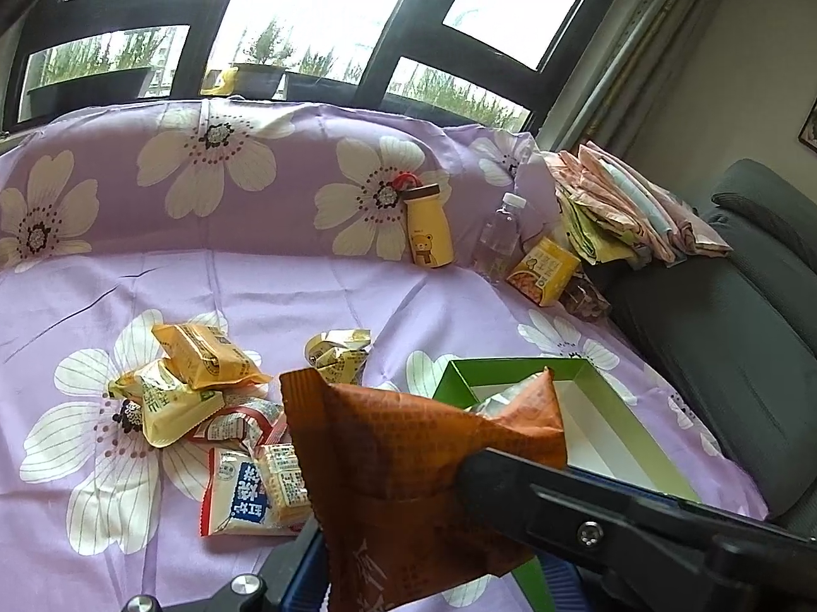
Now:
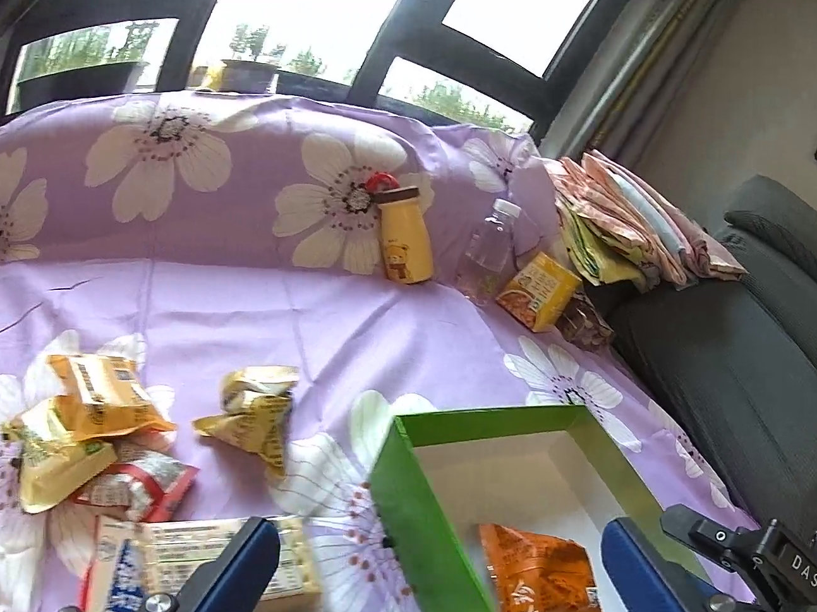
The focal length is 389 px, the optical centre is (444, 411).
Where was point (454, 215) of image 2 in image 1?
[468, 206]
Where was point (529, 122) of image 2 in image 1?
[526, 112]
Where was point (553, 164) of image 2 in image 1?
[552, 156]
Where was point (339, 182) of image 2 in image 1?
[370, 181]
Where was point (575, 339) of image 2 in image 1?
[577, 312]
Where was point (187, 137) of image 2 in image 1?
[234, 142]
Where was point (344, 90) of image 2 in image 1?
[352, 88]
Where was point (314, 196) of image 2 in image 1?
[348, 193]
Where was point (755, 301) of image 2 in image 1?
[740, 275]
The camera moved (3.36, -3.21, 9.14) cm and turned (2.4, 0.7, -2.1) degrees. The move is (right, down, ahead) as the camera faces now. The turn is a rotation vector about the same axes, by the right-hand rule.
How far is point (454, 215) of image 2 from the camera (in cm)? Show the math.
Match in image 1: (468, 206)
Lens distortion: too large to triangulate
Depth ≈ 54.1 cm
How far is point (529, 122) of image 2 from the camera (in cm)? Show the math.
Match in image 1: (526, 112)
Lens distortion: too large to triangulate
Depth ≈ 113.6 cm
